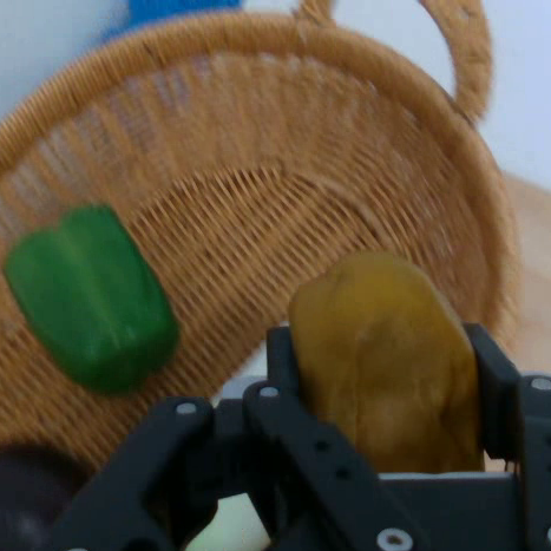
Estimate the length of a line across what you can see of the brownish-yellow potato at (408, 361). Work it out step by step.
Real size ≈ 4.0 cm
Endpoints: (300, 369), (474, 357)
Apparent size = √((474 − 300)² + (369 − 357)²) = 174 px
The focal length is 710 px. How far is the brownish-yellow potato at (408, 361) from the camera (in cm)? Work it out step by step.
Depth = focal length × real size ÷ apparent size = 710 × 4.0 ÷ 174 = 16.3 cm
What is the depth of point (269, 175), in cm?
39.2
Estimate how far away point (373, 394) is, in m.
0.157
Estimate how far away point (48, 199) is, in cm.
37.4
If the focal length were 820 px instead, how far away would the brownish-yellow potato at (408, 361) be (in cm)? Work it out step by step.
Depth = focal length × real size ÷ apparent size = 820 × 4.0 ÷ 174 = 18.9 cm
